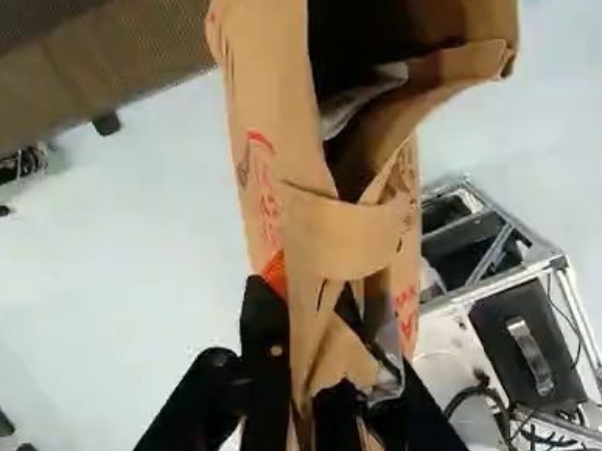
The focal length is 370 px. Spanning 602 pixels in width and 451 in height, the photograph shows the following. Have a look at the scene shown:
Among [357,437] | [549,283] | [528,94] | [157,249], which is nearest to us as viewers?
[357,437]

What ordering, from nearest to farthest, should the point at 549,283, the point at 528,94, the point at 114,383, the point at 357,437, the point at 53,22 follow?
the point at 357,437 < the point at 53,22 < the point at 549,283 < the point at 528,94 < the point at 114,383

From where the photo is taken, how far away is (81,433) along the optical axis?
169.6cm

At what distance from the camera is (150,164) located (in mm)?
1187

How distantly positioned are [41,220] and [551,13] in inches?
66.98

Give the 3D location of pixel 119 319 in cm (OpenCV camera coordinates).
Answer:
(-69.4, 35.7, 143.5)

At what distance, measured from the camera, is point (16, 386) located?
1623 mm

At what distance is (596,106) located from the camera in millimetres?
1016

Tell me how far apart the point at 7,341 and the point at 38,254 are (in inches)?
18.69

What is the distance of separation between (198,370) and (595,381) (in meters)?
0.846

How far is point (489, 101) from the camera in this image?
103.2 cm

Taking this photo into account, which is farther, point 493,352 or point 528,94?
point 528,94

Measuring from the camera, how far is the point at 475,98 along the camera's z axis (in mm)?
1030

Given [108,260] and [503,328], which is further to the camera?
[108,260]

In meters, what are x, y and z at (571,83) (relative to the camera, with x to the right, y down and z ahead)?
(0.746, -0.393, 0.997)

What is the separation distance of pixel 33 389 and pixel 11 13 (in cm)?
171.2

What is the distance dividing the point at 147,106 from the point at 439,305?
987 mm

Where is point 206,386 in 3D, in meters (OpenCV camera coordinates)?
(-0.029, 0.049, 0.118)

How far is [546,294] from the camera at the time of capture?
67.9cm

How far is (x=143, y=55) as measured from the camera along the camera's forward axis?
0.458m

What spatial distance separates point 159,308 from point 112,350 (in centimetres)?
30.3

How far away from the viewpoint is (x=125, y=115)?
3.714ft

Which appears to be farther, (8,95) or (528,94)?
(528,94)
